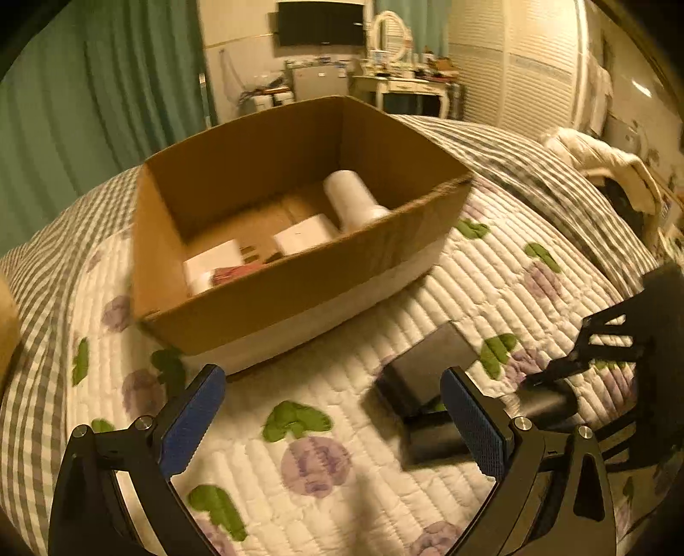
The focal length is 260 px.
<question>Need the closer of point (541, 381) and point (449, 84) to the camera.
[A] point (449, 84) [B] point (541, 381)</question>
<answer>[B]</answer>
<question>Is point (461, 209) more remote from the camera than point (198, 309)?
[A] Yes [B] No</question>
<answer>[A]</answer>
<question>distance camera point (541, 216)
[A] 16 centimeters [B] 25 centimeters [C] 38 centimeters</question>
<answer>[B]</answer>
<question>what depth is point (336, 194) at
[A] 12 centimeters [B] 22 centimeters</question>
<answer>[B]</answer>
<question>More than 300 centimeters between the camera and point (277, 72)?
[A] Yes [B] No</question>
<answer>[B]</answer>
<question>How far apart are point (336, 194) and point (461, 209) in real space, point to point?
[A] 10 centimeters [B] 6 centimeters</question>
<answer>[A]</answer>
